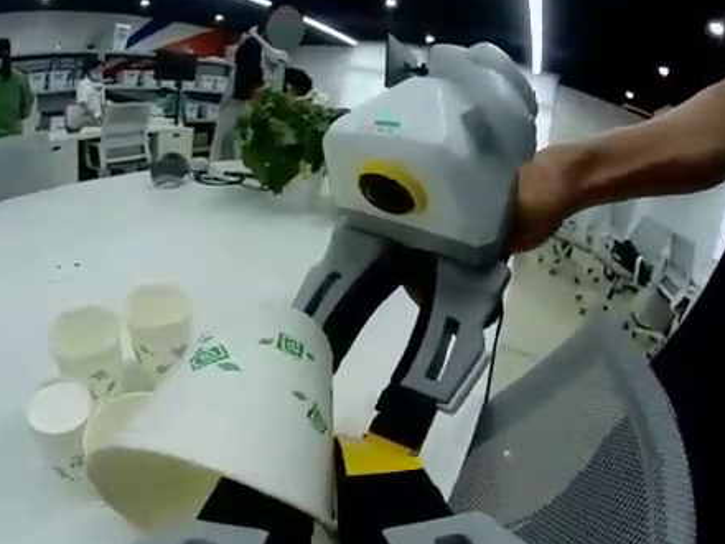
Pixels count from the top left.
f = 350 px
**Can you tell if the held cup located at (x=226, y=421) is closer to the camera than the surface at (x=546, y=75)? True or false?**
True

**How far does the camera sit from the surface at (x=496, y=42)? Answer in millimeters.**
4179 mm

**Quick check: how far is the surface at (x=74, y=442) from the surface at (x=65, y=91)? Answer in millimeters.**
5000 mm

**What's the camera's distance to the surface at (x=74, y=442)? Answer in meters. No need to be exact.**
0.14 m

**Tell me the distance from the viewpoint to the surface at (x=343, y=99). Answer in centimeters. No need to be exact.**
541 cm

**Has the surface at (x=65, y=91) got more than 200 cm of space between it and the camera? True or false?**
True

